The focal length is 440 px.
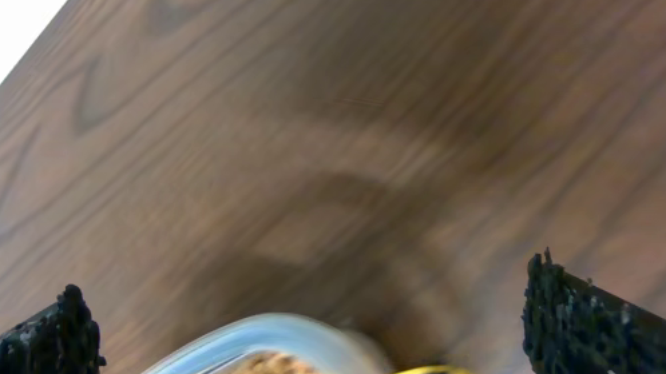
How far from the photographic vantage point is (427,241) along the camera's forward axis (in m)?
0.197

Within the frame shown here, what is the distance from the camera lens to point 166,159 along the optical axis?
257 millimetres

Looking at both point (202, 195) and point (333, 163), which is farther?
point (202, 195)

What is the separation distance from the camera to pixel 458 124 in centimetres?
19.5

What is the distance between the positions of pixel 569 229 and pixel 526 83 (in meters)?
0.061

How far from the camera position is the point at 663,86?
0.554 feet

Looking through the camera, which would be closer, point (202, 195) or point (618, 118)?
point (618, 118)

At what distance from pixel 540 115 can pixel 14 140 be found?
0.361 metres

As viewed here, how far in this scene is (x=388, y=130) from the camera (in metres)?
0.206

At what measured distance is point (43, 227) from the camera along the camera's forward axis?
0.297 metres

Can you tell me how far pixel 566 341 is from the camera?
0.078 metres

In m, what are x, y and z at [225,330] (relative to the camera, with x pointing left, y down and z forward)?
(0.039, 0.051, 0.155)

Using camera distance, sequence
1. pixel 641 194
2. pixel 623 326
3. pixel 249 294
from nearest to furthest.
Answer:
1. pixel 623 326
2. pixel 641 194
3. pixel 249 294

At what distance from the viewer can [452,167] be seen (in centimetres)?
19.5

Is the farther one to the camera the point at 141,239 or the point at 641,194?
the point at 141,239

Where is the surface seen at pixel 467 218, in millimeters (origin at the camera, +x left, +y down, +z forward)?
(-57, 13, 192)

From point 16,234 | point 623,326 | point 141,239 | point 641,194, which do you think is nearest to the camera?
point 623,326

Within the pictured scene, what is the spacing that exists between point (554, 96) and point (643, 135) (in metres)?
0.033

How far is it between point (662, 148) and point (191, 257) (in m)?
0.222

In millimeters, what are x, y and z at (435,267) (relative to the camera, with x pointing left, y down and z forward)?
(-44, 35, 195)

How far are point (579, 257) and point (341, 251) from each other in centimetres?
9.7

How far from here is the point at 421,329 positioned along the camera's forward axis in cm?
19.6

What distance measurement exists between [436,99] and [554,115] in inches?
1.85
